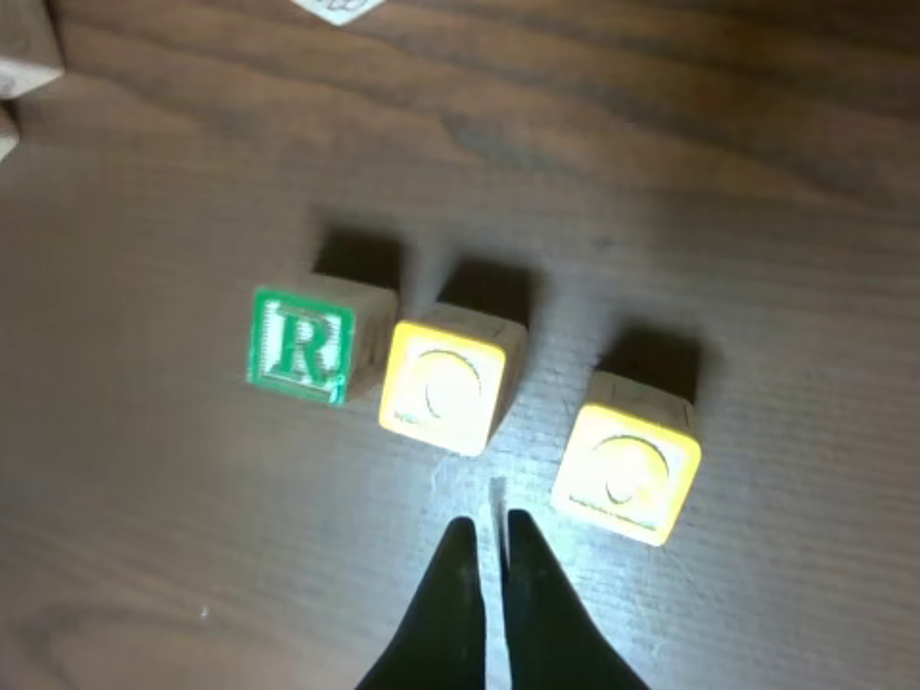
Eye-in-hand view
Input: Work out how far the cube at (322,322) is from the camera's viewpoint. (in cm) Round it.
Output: ~16 cm.
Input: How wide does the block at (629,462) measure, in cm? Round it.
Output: ~3 cm.
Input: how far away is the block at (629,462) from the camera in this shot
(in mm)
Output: ~148 mm.
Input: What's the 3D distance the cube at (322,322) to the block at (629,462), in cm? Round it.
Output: ~8 cm.
